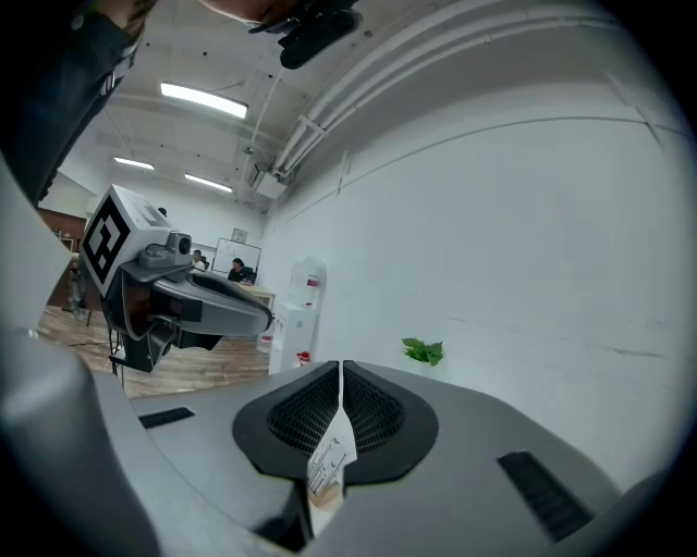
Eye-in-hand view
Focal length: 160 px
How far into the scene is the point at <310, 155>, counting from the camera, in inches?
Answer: 114.3 inches.
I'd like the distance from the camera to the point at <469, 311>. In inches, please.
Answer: 22.8 inches.
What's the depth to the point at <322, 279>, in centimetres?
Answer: 151.3 centimetres.
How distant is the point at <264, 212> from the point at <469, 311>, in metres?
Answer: 6.185 metres.
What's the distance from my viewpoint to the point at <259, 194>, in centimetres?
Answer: 415.2 centimetres.
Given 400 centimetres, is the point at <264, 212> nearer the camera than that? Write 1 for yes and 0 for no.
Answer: 0
